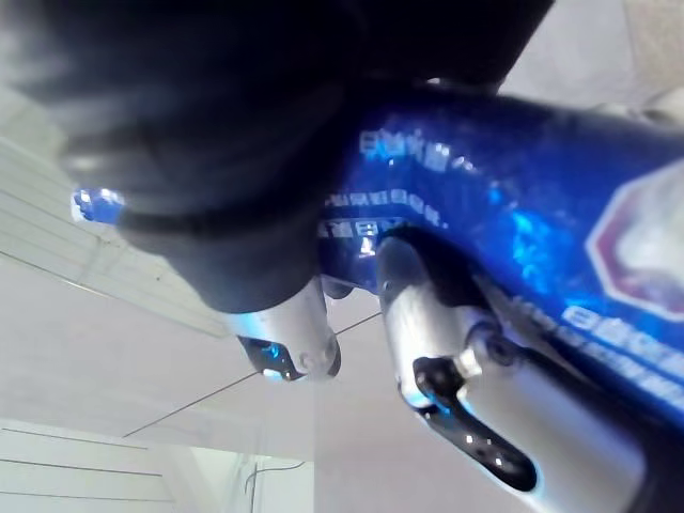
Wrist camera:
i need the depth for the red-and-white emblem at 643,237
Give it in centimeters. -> 4.7
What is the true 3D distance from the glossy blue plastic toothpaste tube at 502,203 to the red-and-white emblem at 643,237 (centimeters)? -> 2.2
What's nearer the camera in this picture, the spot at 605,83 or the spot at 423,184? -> spot at 423,184
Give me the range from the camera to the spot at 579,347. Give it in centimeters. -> 6.0
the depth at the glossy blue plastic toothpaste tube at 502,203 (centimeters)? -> 6.2
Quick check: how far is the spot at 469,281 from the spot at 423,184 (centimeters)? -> 2.4
